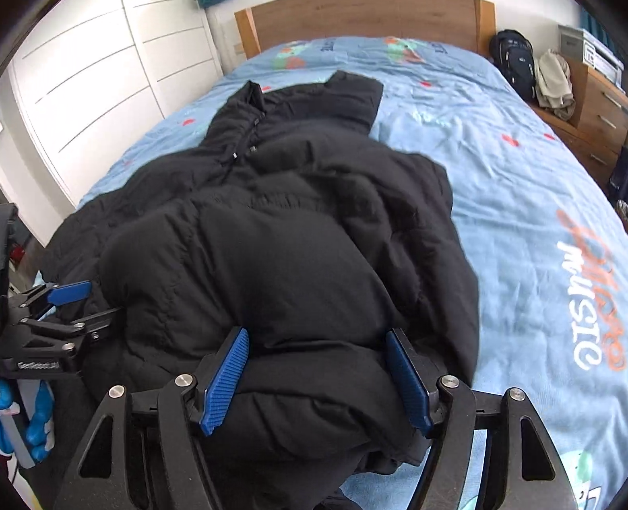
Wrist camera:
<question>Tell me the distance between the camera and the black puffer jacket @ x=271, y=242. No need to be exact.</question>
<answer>116 mm</answer>
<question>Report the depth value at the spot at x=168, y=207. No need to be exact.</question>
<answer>135 mm</answer>
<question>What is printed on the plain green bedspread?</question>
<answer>The bedspread is blue, not plain green; it has lettering including "music".</answer>
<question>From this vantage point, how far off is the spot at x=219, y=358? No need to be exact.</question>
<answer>86 mm</answer>
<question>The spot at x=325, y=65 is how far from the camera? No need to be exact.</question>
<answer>853 mm</answer>
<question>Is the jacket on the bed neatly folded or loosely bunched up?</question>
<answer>Loosely bunched up</answer>
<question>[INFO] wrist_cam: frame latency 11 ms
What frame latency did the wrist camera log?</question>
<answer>11 ms</answer>
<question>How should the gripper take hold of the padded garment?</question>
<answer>Pinch a fold of the fabric gently and lift slowly so it doesn't snag or tear.</answer>
